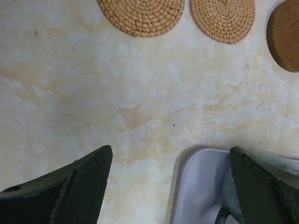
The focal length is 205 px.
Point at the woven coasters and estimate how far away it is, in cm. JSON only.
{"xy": [140, 15], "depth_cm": 23.7}
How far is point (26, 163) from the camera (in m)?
0.214
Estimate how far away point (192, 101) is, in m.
0.267
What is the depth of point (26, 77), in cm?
21.0
